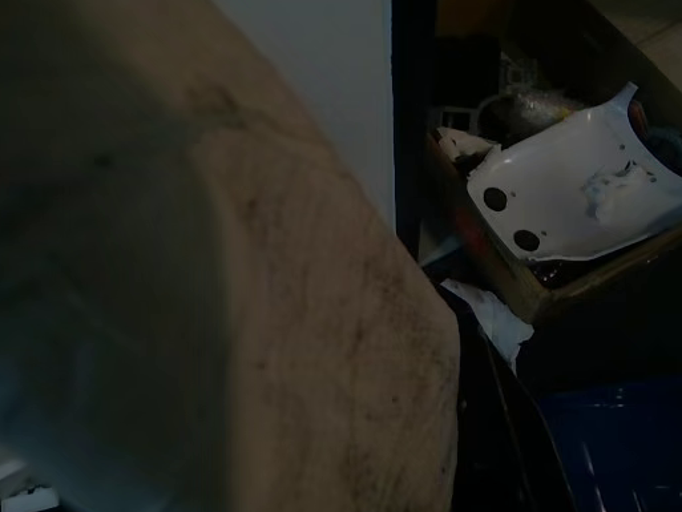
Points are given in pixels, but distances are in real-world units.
**How far is the spot at x=469, y=279 away from the spot at x=500, y=7?**
466 mm

**Distance of the spot at x=500, y=7 from the lens?**
887 mm

**which of the spot at x=525, y=322 and the spot at x=469, y=5 does the camera see from farther away**
The spot at x=469, y=5

**Kindly provide the distance between the spot at x=36, y=7 and the spot at x=484, y=212.**
632 mm

**What is the depth value of the spot at x=158, y=455?**
64 mm

**How far does the camera sit from the spot at x=469, y=279?**
805 mm

**I'd like the distance from the camera to the spot at x=484, y=212.**
659 mm

